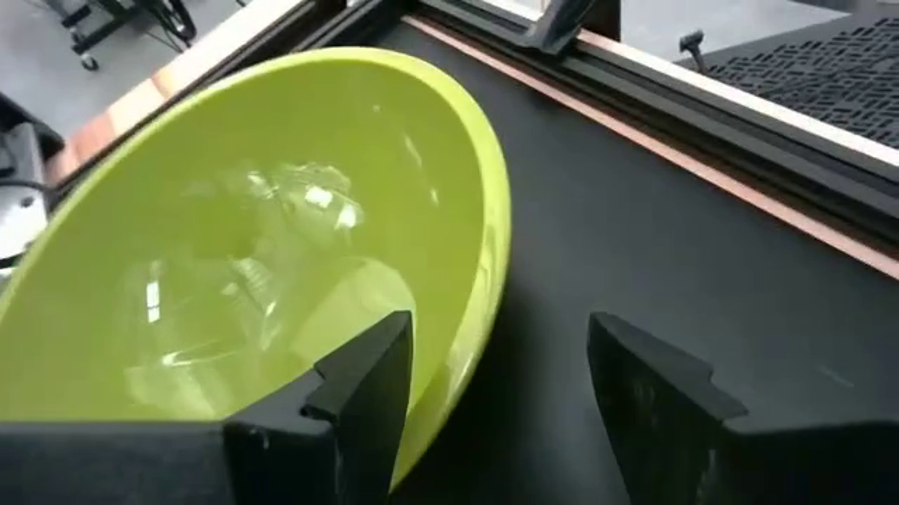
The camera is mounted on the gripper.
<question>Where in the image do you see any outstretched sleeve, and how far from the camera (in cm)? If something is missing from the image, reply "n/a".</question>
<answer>n/a</answer>
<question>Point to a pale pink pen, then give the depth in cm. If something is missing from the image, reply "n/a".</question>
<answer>n/a</answer>
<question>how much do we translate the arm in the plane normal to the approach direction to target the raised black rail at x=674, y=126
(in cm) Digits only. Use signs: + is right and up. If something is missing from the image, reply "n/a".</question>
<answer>[10.6, 3.5]</answer>
